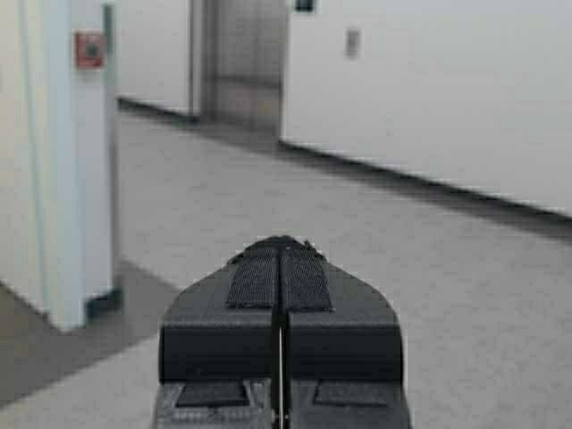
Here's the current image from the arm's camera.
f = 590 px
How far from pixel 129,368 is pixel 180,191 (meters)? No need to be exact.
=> 1.8
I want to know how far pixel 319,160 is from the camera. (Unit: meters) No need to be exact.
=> 4.5
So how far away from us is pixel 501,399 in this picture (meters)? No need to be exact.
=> 1.8
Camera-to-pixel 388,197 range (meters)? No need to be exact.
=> 3.7
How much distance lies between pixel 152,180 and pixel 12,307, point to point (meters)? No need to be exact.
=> 1.7
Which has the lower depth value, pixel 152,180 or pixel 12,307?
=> pixel 12,307
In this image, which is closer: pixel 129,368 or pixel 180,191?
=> pixel 129,368
